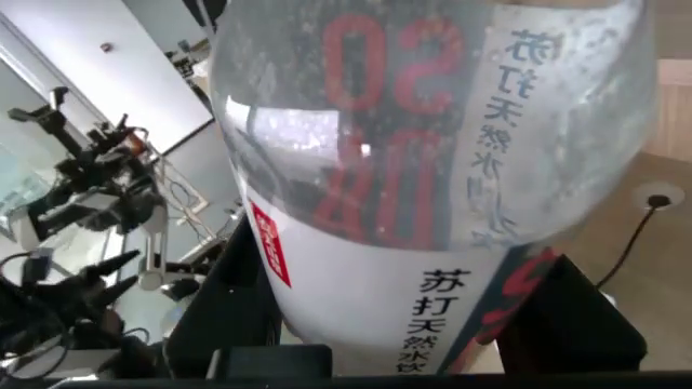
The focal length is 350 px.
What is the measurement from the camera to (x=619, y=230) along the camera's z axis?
49.4 centimetres

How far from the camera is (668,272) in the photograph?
1.405 ft

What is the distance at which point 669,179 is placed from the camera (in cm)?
50.5

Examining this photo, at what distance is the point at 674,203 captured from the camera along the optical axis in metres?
0.480

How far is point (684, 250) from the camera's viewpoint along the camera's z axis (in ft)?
1.434

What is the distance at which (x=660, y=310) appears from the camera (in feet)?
1.334

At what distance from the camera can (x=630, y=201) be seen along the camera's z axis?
0.516m

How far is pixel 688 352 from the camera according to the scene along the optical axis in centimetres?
37.0

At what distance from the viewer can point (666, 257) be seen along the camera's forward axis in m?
0.441
